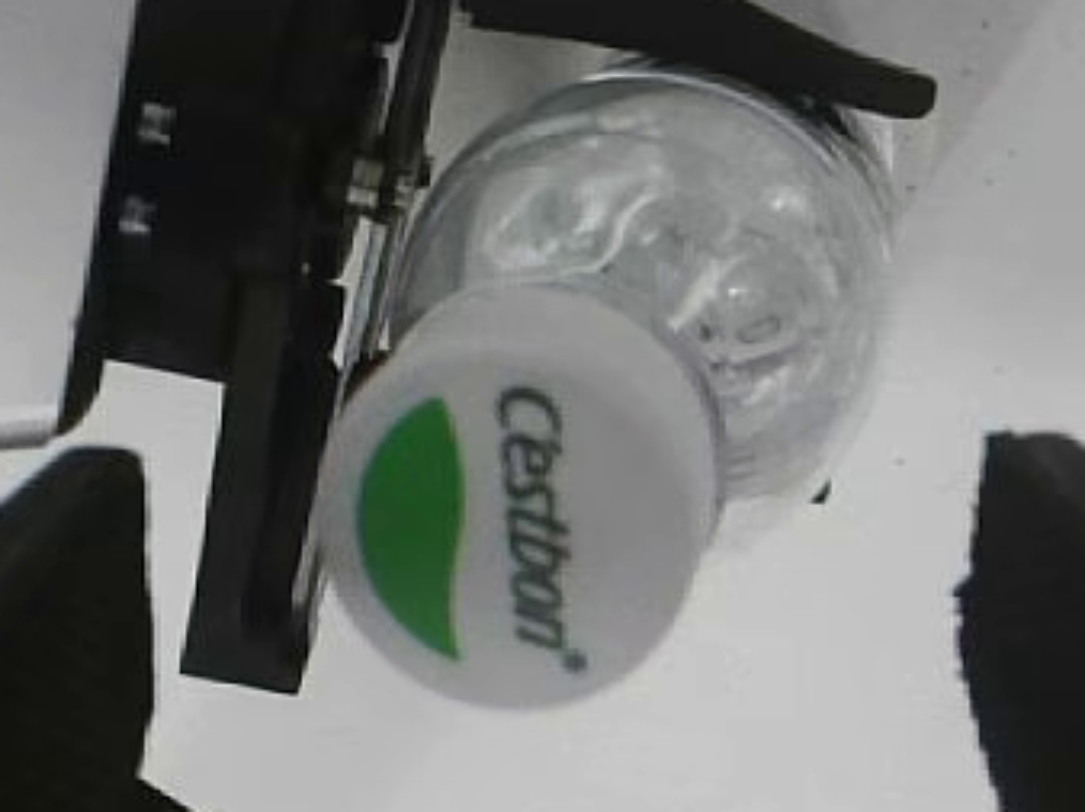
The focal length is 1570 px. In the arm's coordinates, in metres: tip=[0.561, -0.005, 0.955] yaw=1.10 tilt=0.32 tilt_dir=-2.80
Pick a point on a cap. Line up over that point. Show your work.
Cap: at (502, 534)
Spot straight below the gripper: (565, 558)
Gap right in the picture ≈ -0.005 m
Gap up in the picture ≈ 0.001 m
Picture right, in the arm's axes = (cos(yaw), sin(yaw)) = (cos(1.10), sin(1.10)) = (0.454, 0.891)
Picture up, in the arm's axes = (-sin(yaw), cos(yaw)) = (-0.891, 0.454)
Move = gap right × picture right + gap up × picture up = -0.005 × (0.454, 0.891) + 0.001 × (-0.891, 0.454) = (-0.003, -0.004) m
Target = tip + move = (0.561, -0.005) + (-0.003, -0.004) = (0.558, -0.009) m
Distance to move = √((-0.003)² + (-0.004)²) = 0.005 m
Lined up to begin with (within 0.02 m)? 0.005 < 0.02, so yes
